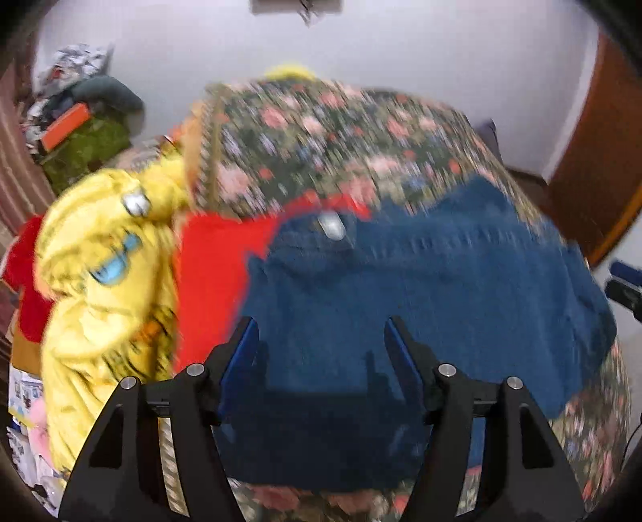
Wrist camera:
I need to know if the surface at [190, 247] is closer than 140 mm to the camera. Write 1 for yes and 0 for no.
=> 0
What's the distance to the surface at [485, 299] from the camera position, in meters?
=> 0.195 m.
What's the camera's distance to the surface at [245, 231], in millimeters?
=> 273 mm.
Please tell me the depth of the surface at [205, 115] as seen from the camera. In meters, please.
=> 0.329 m.
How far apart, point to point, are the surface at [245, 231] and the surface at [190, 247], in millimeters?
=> 66 mm.
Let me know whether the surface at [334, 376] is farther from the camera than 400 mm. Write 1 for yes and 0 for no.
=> 0
